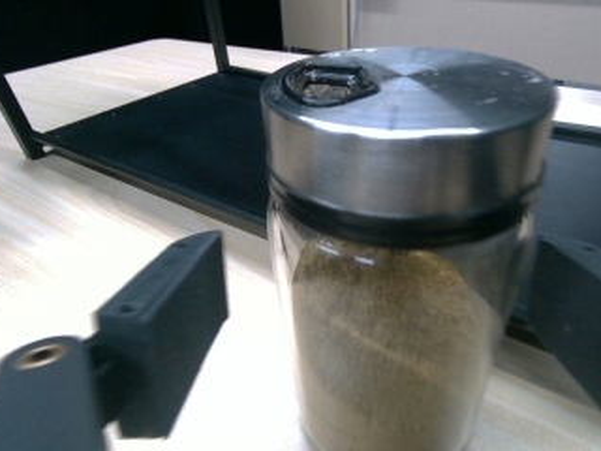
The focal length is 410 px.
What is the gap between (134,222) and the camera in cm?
20.5

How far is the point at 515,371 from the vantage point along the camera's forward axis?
115 millimetres

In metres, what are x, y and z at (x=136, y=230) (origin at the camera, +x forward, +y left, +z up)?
(0.200, 0.076, -0.002)

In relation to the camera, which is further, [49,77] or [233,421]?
[49,77]

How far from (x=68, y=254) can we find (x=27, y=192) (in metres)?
0.069

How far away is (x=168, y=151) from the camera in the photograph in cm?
25.1

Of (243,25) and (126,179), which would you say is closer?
(126,179)

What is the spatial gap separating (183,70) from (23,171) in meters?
0.205

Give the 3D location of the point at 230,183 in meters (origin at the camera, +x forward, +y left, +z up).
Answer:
(0.216, 0.036, 0.022)

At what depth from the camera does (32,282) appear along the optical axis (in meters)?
0.174

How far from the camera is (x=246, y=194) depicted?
0.205 m

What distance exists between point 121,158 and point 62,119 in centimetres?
10.5

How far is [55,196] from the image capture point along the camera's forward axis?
22.7 cm

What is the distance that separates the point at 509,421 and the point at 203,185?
6.70 inches

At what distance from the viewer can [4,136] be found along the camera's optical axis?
0.296 m

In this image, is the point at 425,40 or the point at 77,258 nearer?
the point at 77,258

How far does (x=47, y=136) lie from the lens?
0.261m
